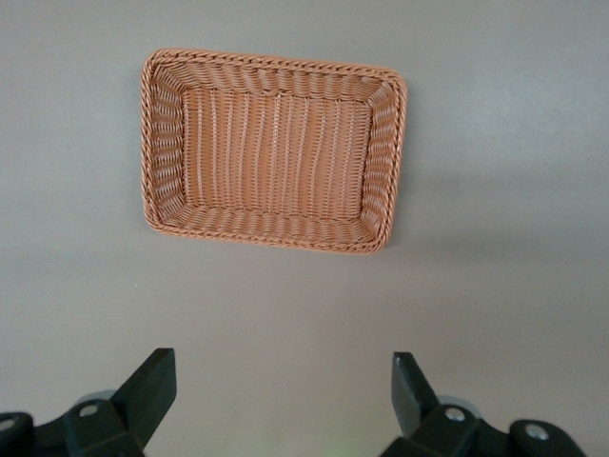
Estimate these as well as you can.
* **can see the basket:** true
